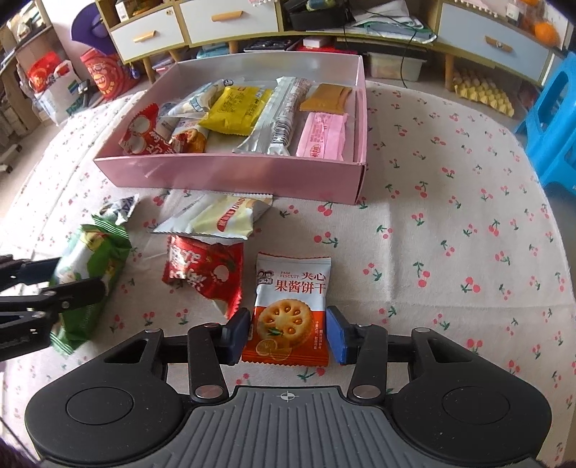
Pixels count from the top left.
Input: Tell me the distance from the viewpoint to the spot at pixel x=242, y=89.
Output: 251 millimeters
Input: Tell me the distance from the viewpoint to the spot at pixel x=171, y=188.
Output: 229 millimeters
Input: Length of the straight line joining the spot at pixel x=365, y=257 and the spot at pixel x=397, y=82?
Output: 960 millimeters
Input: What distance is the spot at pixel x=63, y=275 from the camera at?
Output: 143 millimeters
